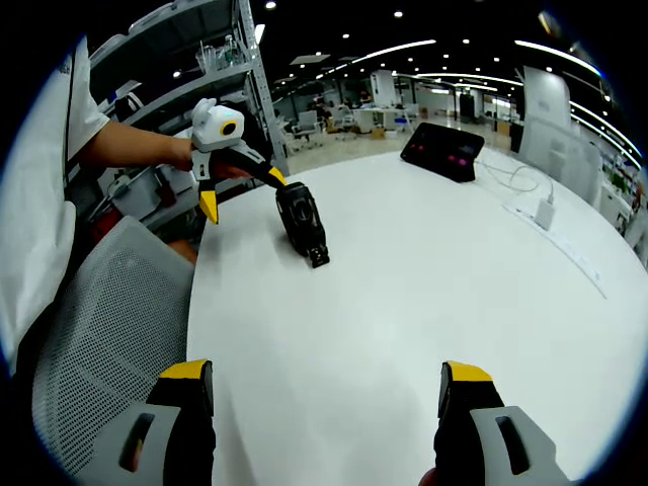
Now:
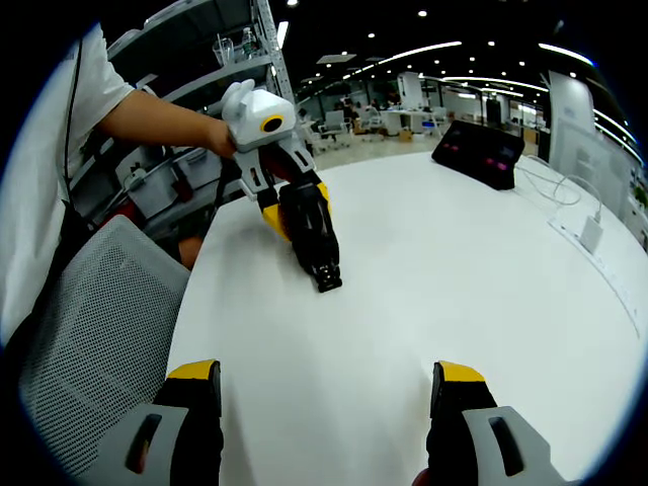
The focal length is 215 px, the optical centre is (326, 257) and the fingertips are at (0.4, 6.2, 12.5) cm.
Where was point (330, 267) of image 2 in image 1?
[319, 249]
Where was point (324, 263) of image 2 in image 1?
[315, 246]
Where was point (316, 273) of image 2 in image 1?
[309, 254]
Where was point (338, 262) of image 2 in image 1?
[325, 244]
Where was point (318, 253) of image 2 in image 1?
[310, 239]
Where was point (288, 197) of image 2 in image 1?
[284, 196]
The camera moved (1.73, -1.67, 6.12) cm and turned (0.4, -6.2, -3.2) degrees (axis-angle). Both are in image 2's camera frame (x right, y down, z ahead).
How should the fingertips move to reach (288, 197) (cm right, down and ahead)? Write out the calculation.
Match in image 1: (284, 196)
Lens distortion: small
Corrected for the turn = (284, 196) rotated by (-0.4, 6.2, 3.2) degrees = (311, 197)
Disparity in x = 311 - 288 = 23 px
Pixels from centre = 311 - 326 = -15 px
Depth = (focal length × move right - pixels from centre × move ahead) / disparity = (215 × 1.73 - (-15) × 6.12) / 23 = (371.95 - (-91.8)) / 23 = 463.75 / 23 = 20.2 cm
Right of the camera ≈ -3.8 cm
Down from the camera ≈ -5.8 cm
From the fingertips = (right, down, depth) - fingertips = (-3.8, -5.8, 20.2) - (0.4, 6.2, 12.5) = (-4.2, -12.0, 7.7) cm
Is that point where the fingertips would close? no
